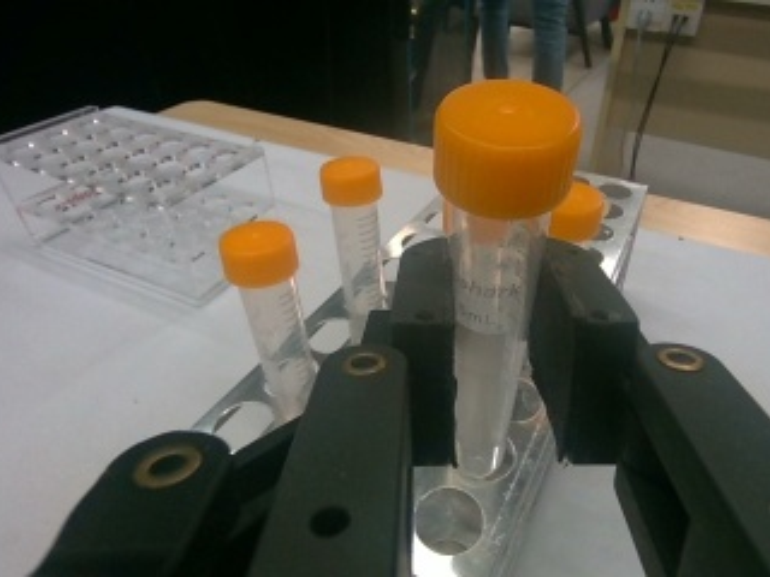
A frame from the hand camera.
Query: If the orange cap located at (506,123) stays put, which way does the orange-capped tube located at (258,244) go to reach it, right or left?
Result: right
Query: Can you confirm whether the orange cap located at (506,123) is wider than 3 centimetres? Reply YES or NO.
Result: NO
Query: Is the orange cap located at (506,123) at a smaller or larger distance from the camera than the orange-capped tube? Say closer or farther.
Result: closer
